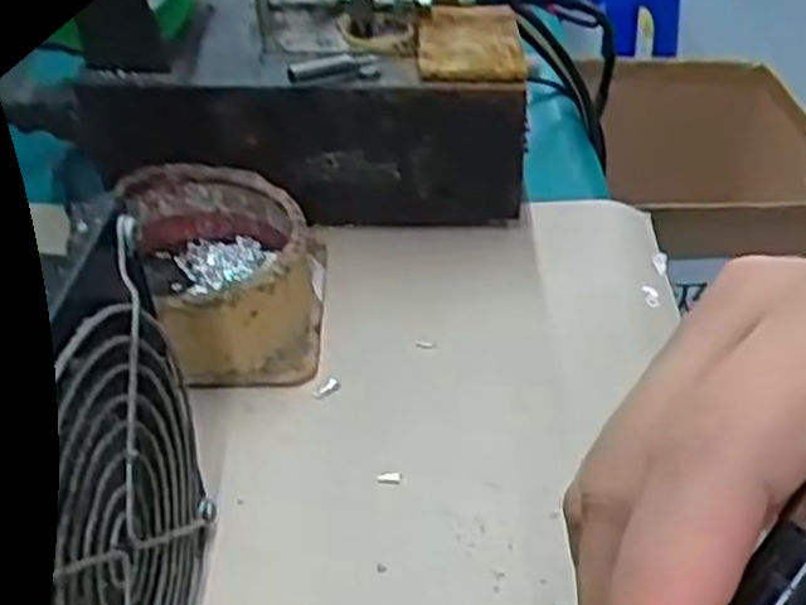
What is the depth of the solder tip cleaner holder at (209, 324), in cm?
36.0
